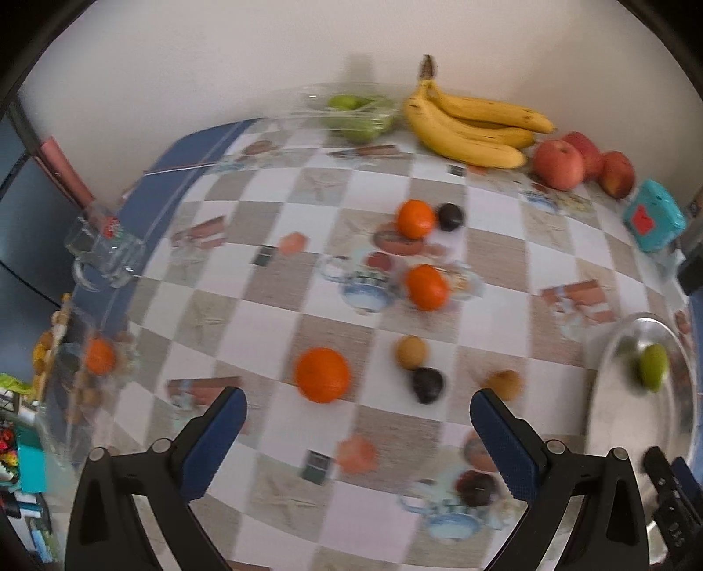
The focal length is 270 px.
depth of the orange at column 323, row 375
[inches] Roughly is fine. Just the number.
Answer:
7
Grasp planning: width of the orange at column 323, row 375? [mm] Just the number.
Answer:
38
